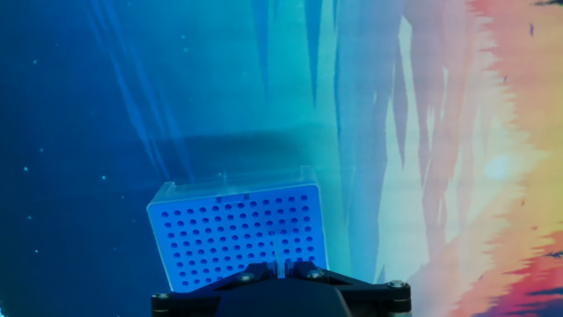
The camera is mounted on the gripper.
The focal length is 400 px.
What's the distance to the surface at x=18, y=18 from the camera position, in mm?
Roughly 259mm
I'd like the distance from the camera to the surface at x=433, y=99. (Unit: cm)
Roughly 28.5cm
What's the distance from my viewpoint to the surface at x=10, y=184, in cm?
Roughly 30.8cm
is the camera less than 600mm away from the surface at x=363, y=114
Yes
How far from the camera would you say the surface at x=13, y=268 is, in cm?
Roughly 34.2cm
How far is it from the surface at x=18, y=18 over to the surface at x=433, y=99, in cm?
Roughly 28.6cm
